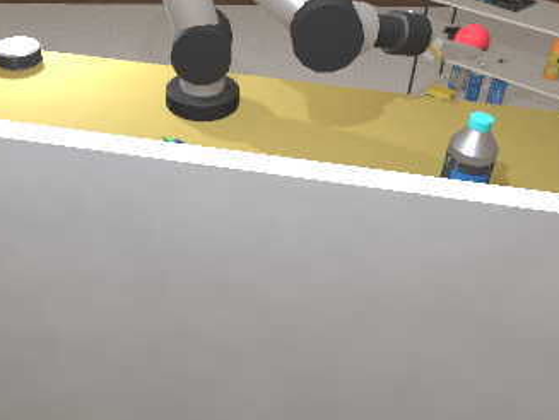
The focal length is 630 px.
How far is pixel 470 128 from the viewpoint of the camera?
839mm

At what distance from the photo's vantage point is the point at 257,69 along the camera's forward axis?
2.871m

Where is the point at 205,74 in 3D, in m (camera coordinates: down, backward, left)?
(-0.218, -0.996, 0.118)

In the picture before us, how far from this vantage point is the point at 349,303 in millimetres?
455

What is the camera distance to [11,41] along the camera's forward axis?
45.54 inches

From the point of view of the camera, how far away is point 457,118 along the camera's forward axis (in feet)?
3.633

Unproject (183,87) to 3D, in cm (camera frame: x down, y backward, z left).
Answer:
(-20.5, -104.4, 16.1)

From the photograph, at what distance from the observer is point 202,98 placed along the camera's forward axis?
1.034m

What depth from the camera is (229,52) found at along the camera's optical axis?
975 millimetres

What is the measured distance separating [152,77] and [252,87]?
18.7 cm

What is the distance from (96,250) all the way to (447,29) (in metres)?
0.784

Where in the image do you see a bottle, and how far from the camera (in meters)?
[472, 151], 0.835 meters

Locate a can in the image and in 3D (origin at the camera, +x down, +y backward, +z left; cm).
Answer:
(17, 53), at (-28.5, -112.0, 47.8)

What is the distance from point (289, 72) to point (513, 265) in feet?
8.342

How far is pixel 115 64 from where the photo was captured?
1189 millimetres

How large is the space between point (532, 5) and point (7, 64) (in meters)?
2.041
